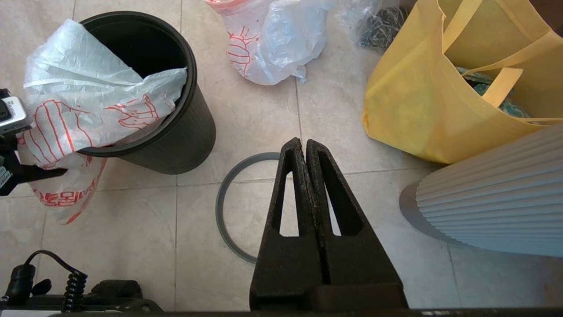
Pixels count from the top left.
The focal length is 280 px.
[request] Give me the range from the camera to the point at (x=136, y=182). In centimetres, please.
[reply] I'd say 66.3 cm.
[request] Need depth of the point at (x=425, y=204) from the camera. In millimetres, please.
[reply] Somewhere near 534 mm.
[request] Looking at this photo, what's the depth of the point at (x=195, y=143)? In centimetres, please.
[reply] 56.3 cm.
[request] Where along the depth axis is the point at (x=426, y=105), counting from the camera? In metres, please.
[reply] Close to 0.522 m.
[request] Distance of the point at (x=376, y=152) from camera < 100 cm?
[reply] Yep
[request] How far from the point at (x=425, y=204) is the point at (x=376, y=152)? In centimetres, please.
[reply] About 18.3 cm, straight-line.
